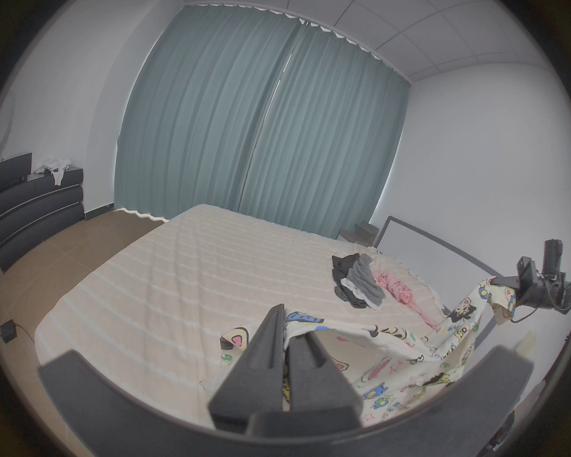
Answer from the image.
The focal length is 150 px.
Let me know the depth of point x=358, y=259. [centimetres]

86.7 centimeters

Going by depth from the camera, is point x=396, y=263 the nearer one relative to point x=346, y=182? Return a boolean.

true

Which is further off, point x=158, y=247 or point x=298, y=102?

point x=298, y=102

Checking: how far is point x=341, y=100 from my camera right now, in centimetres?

134.2 centimeters

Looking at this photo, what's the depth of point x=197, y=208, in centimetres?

117.8 centimeters

